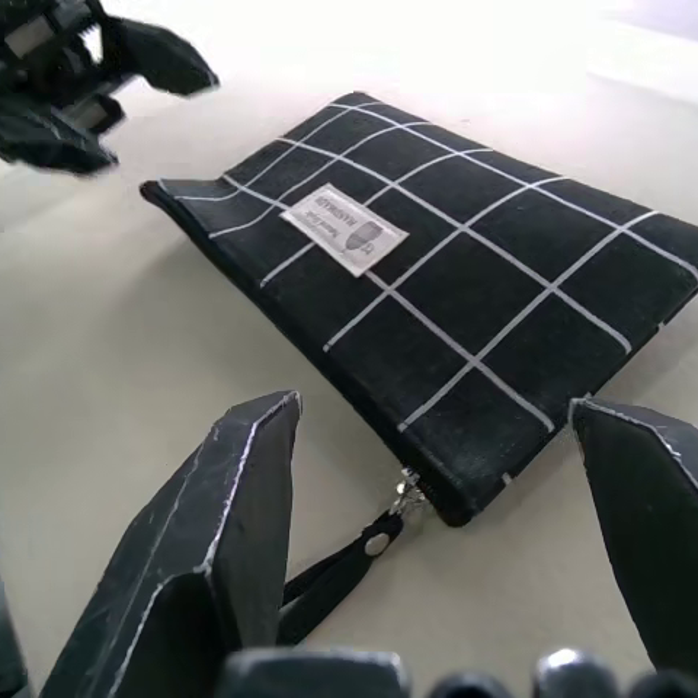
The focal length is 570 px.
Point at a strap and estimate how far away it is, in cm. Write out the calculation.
Location: (320, 588)
Edge pixels: (320, 560), (351, 591)
Size in pixels = sqrt((351 - 320)**2 + (591 - 560)**2) = 44 px
Actual size ~ 1.2 cm
Depth = focal length * actual size / size in pixels = 570 * 1.2 / 44 = 15.5 cm
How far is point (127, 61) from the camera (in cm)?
24.6
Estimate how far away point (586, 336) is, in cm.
17.7
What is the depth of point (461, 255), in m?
0.21
